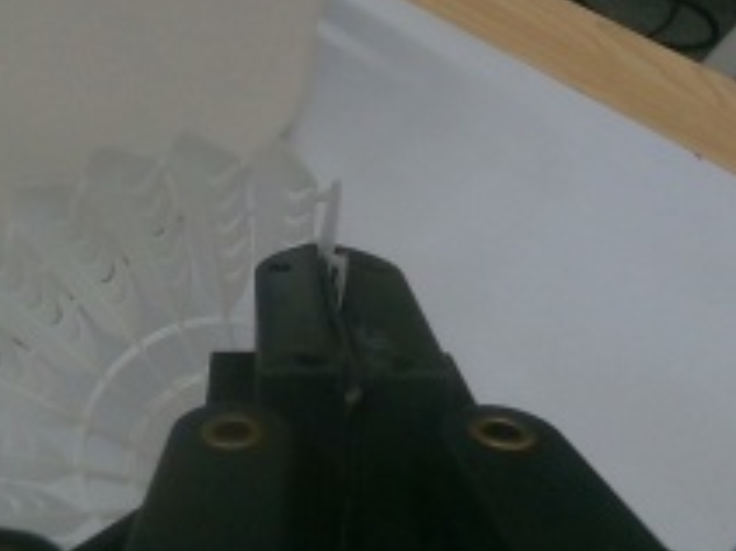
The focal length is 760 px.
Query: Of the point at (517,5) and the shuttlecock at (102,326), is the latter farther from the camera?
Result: no
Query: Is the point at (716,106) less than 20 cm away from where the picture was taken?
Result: no
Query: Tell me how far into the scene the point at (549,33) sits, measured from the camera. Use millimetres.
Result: Close to 433 mm.
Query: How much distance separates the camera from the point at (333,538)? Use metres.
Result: Estimated at 0.081 m.
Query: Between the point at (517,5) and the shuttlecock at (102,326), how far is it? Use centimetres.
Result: approx 35.8 cm
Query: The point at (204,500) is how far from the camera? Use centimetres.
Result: It's 6.2 cm away.
